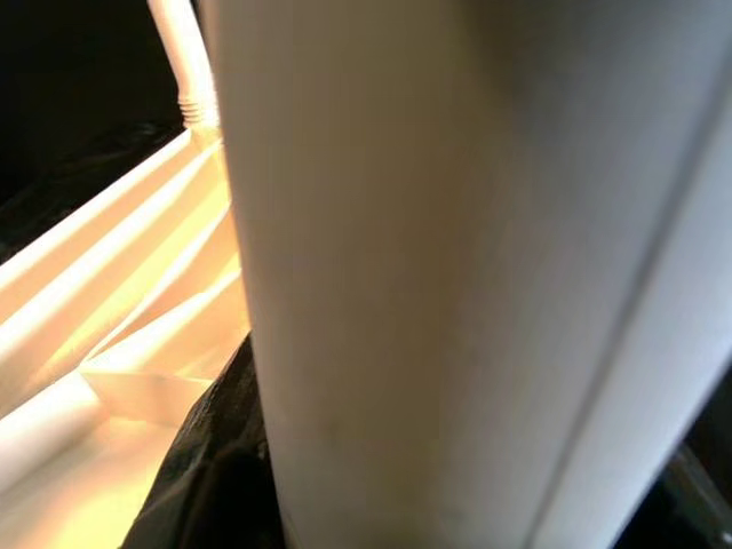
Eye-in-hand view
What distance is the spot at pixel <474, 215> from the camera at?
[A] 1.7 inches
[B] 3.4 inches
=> [A]
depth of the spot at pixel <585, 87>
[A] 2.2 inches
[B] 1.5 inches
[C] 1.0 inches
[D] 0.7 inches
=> [B]
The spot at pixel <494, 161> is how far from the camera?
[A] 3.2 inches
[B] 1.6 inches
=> [B]
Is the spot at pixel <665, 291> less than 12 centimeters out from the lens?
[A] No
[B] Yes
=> [B]
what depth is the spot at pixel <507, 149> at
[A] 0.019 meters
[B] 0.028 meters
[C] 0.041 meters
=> [C]
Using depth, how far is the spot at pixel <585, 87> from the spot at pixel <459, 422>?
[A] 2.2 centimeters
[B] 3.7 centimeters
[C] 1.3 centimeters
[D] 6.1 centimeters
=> [B]
